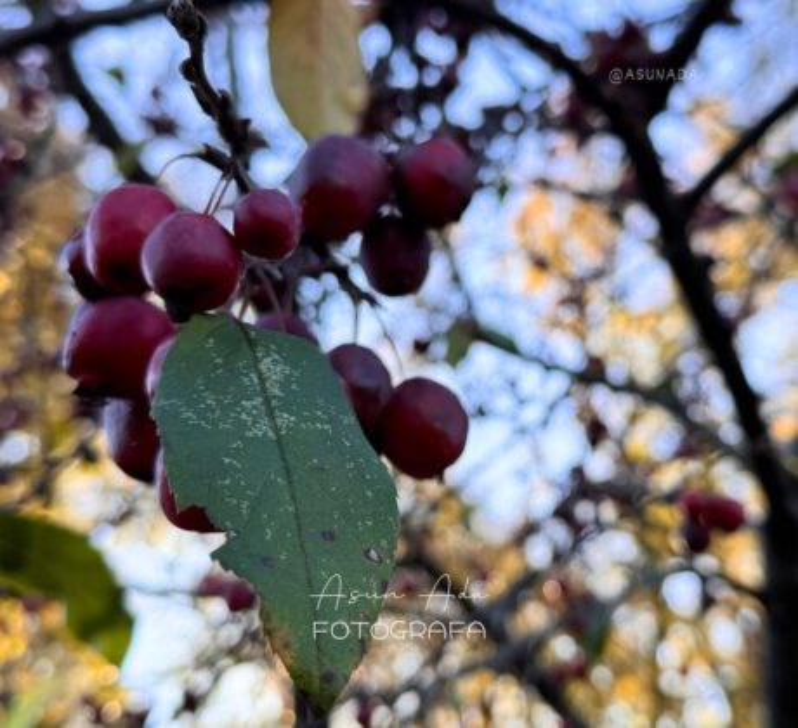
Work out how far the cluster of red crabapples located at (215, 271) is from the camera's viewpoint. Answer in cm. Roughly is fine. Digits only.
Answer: 21
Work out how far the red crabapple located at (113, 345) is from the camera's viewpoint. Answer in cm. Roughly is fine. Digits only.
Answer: 22
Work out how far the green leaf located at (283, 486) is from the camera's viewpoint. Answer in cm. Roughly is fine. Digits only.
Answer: 19
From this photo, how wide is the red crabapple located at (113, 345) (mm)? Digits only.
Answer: 19
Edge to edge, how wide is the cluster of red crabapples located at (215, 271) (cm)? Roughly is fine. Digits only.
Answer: 7
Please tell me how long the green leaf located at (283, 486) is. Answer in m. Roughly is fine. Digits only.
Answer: 0.06
